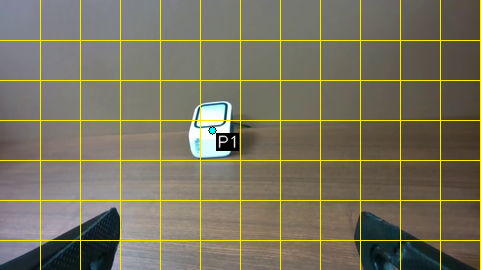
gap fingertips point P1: 42 centimetres
